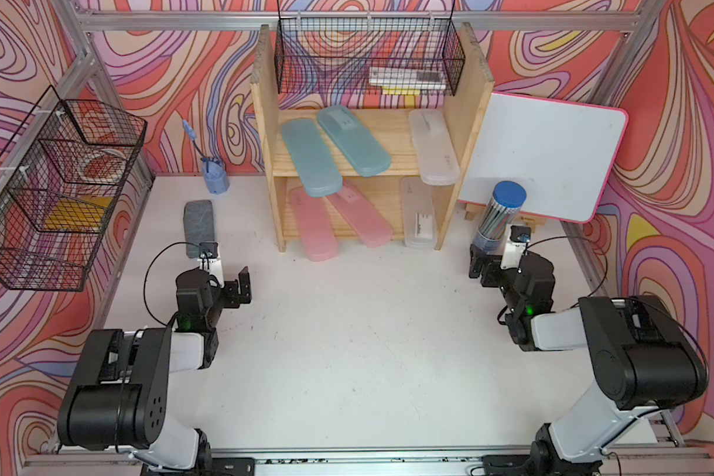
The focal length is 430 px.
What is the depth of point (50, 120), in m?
0.79
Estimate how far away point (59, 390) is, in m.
0.86
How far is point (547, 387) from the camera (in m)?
0.86
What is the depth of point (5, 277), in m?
0.68
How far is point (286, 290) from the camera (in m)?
1.01
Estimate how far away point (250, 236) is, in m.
1.09
